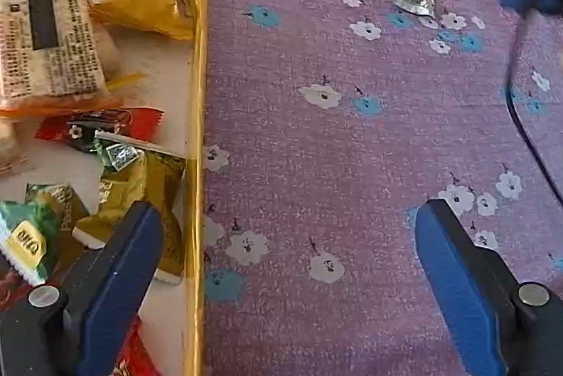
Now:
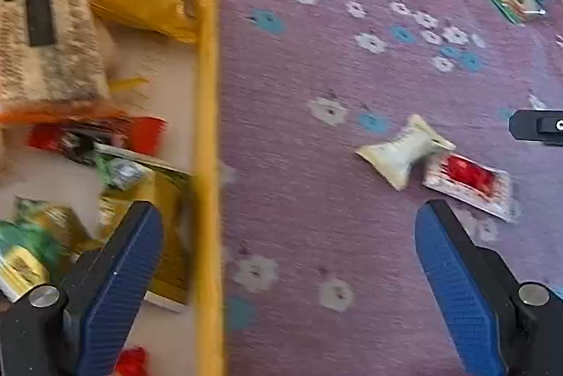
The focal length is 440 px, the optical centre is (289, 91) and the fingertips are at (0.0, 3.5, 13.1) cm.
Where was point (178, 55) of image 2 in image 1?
[176, 52]
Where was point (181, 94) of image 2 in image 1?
[178, 86]
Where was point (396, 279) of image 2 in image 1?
[387, 252]
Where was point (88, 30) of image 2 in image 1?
[87, 32]
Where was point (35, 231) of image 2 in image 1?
[37, 207]
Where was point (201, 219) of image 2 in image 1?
[192, 201]
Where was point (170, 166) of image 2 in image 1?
[165, 150]
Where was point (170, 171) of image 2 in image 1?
[165, 155]
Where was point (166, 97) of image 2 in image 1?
[164, 90]
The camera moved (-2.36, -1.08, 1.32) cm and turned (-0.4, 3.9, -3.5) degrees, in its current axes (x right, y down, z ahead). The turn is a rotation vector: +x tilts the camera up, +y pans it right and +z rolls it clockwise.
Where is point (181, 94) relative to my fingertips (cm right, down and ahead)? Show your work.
In image 1: (178, 86)
Lens distortion: small
With the camera's turn undone = (178, 86) rotated by (0.4, -3.9, 3.5) degrees = (146, 75)
Shift in x = 146 - 181 = -35 px
Pixels from centre = 146 - 289 = -143 px
Depth = (focal length * move right - pixels from centre * move ahead) / shift = (440 * (-2.36) - (-143) * 1.32) / (-35) = (-1038.4 - (-188.76)) / (-35) = -849.64 / (-35) = 24.3 cm
Right of the camera = (x - centre x) * depth / focal length = (181 - 289) * 24.3 / 440 = -6.0 cm
Down from the camera = (y - centre y) * depth / focal length = (94 - 91) * 24.3 / 440 = 0.2 cm
Offset = (right, down, depth) - fingertips = (-6.0, 0.2, 24.3) - (0.0, 3.5, 13.1) = (-6.0, -3.3, 11.2) cm
Would closing now pinch that exact spot? no
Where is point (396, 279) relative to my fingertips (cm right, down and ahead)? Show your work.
In image 1: (387, 252)
Lens distortion: too large to triangulate
Depth by eye ~ 21.0 cm
Right of the camera ~ 5.6 cm
Down from the camera ~ 9.8 cm
Offset = (right, down, depth) - fingertips = (5.6, 9.8, 21.0) - (0.0, 3.5, 13.1) = (5.6, 6.3, 7.9) cm
Would closing now pinch that exact spot? no
